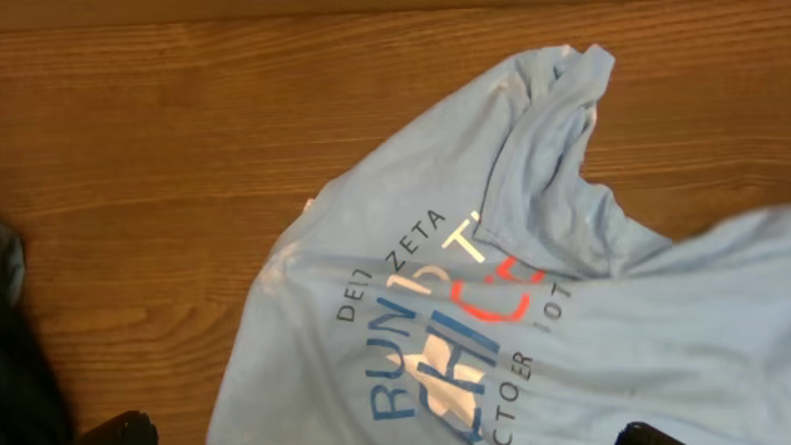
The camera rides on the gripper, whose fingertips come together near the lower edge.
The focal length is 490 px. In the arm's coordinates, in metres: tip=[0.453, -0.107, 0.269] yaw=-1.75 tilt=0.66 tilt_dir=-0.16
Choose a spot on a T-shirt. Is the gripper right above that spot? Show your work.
T-shirt: pixel (480, 322)
Going straight down, the gripper lands at: (389, 389)
Gap right in the picture ≈ 0.067 m
Gap up in the picture ≈ 0.050 m
Picture right, in the arm's axes = (cos(yaw), sin(yaw)) = (cos(-1.75), sin(-1.75)) = (-0.178, -0.984)
Picture up, in the arm's axes = (-sin(yaw), cos(yaw)) = (0.984, -0.178)
Move = gap right · picture right + gap up · picture up = 0.067 · (-0.178, -0.984) + 0.050 · (0.984, -0.178) = (0.037, -0.075) m
Target = tip + move = (0.453, -0.107) + (0.037, -0.075) = (0.490, -0.182) m
Length of the move = √(0.037² + (-0.075)²) = 0.084 m
Lined up (within 0.02 m)? 0.084 ≥ 0.02, so no
